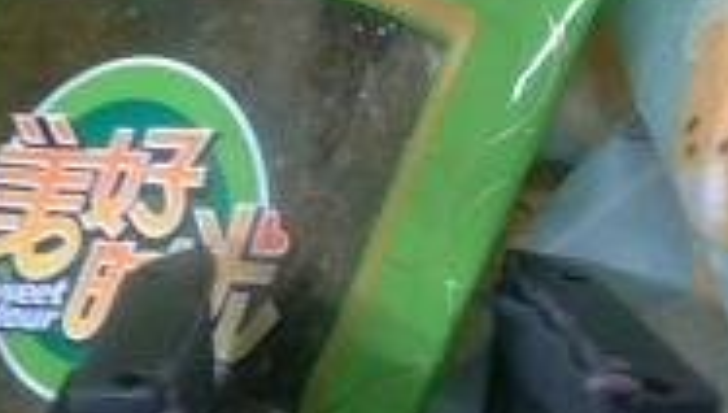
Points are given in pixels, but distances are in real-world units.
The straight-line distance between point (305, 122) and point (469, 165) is 2cm.
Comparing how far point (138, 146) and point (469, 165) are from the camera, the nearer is point (469, 165).
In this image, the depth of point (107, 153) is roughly 11cm.
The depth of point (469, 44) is 9cm.
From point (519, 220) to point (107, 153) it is 6cm.
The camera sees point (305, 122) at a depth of 10cm.
